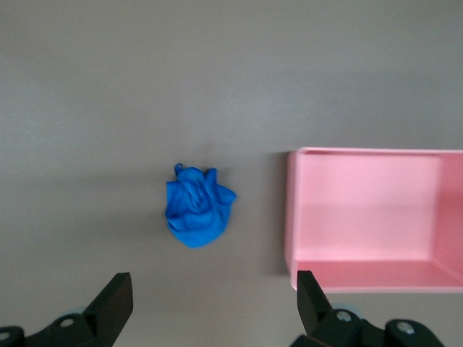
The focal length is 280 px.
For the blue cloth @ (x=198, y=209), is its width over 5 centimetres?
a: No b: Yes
b
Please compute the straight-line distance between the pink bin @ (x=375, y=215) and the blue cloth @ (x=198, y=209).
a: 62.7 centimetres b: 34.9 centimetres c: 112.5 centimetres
b
